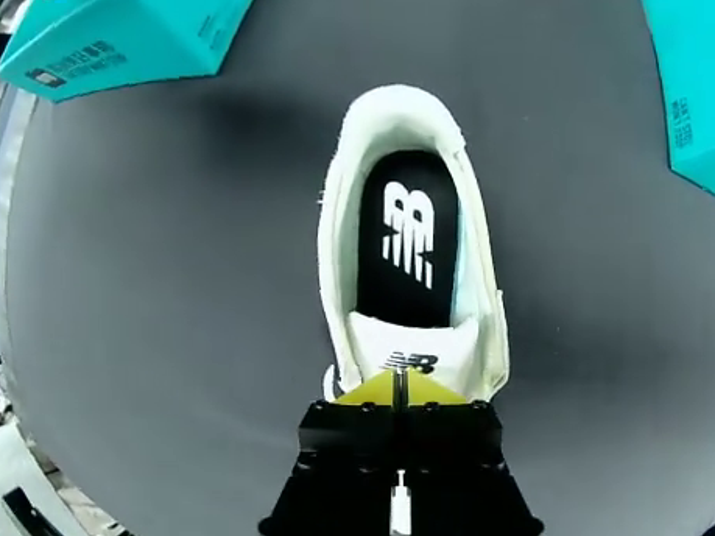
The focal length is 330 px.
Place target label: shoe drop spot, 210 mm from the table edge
Operator: From the camera's viewpoint, is the surface at 273,312 closer in than the black insole at 408,240? Return JSON.
Robot: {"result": false}
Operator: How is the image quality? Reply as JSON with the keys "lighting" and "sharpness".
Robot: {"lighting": "bright enough to see clearly, with soft shadows", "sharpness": "somewhat soft, but large shapes are clear"}
Operator: distance camera the surface at 600,248
In centimetres, please. Return JSON.
Robot: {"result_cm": 20.6}
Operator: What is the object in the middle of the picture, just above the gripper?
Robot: A white shoe
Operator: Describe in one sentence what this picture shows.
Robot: A gripper with yellow-tipped fingers is at the front of a white shoe on a dark grey round surface, with teal objects near the upper corners.
Operator: Let me know the depth of the surface at 217,351. In centimetres, please. Return JSON.
Robot: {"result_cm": 25.1}
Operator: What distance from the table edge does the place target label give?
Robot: The label gives 210 mm from the table edge.
Operator: camera to the surface at 432,253 distance pls
In centimetres, please. Return JSON.
Robot: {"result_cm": 18.2}
